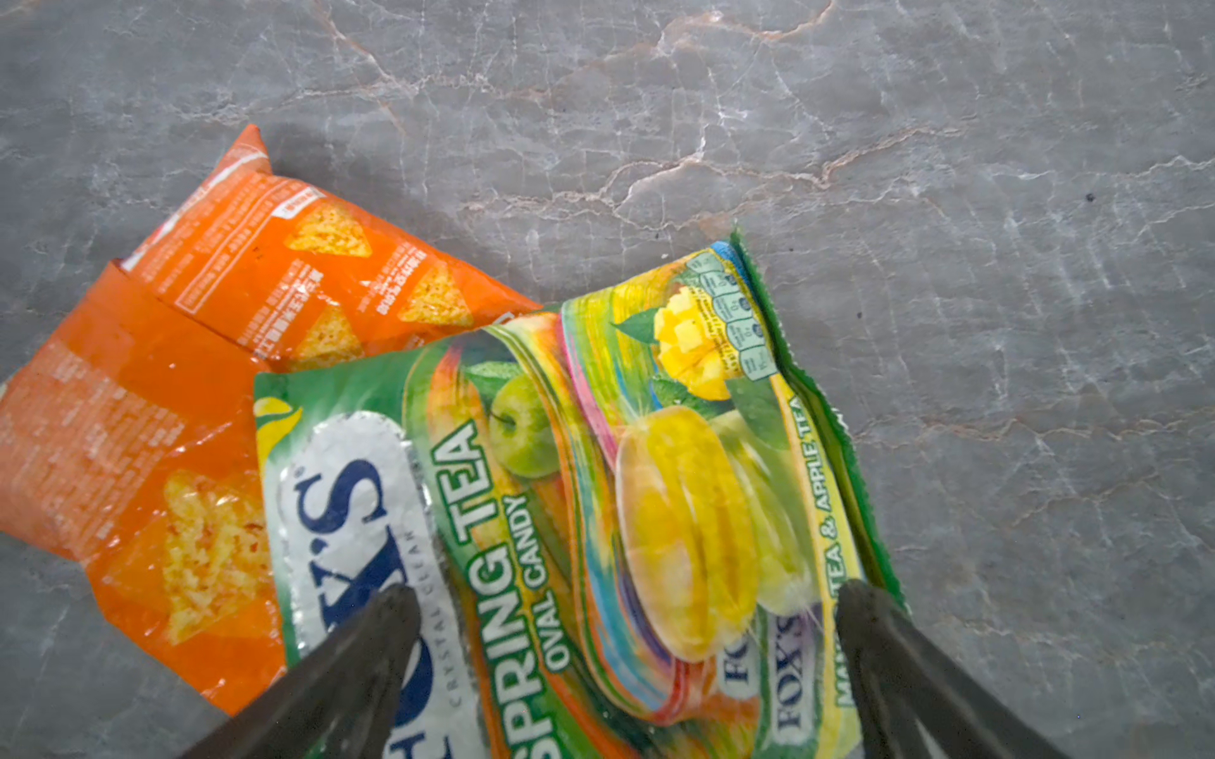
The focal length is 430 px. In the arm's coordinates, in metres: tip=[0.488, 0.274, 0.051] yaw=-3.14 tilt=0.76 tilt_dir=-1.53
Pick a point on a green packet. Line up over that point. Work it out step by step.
Green packet: at (591, 493)
Spot straight below the gripper: (618, 608)
Offset right in the image ≈ -0.006 m
Offset up in the image ≈ 0.023 m
Image right, in the arm's axes = (cos(yaw), sin(yaw)) = (cos(-3.14), sin(-3.14)) = (-1.000, -0.002)
Image up, in the arm's axes = (-sin(yaw), cos(yaw)) = (0.002, -1.000)
Move = offset right * image right + offset up * image up = -0.006 * (-1.000, -0.002) + 0.023 * (0.002, -1.000) = (0.006, -0.023) m
Goal = tip + move = (0.488, 0.274) + (0.006, -0.023) = (0.494, 0.251) m
Distance to move = sqrt(0.006^2 + (-0.023)^2) = 0.024 m
Lined up to begin with (within 0.02 m)? 0.024 >= 0.02, so no
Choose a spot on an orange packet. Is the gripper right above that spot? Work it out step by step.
Orange packet: at (197, 367)
Spot straight below the gripper: (618, 608)
Offset right in the image ≈ -0.114 m
Offset up in the image ≈ 0.054 m
Image right, in the arm's axes = (cos(yaw), sin(yaw)) = (cos(-3.14), sin(-3.14)) = (-1.000, -0.002)
Image up, in the arm's axes = (-sin(yaw), cos(yaw)) = (0.002, -1.000)
Move = offset right * image right + offset up * image up = -0.114 * (-1.000, -0.002) + 0.054 * (0.002, -1.000) = (0.114, -0.054) m
Goal = tip + move = (0.488, 0.274) + (0.114, -0.054) = (0.602, 0.220) m
Distance to move = sqrt(0.114^2 + (-0.054)^2) = 0.126 m
Lined up (within 0.02 m)? 0.126 >= 0.02, so no
